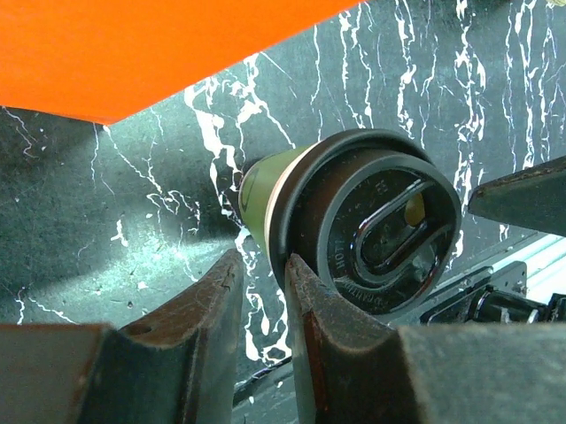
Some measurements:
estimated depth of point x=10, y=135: 7 inches.
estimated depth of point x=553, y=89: 19 inches.
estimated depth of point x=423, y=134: 14 inches.
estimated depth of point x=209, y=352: 3 inches.
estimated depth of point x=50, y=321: 8 inches.
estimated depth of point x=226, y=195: 10 inches.
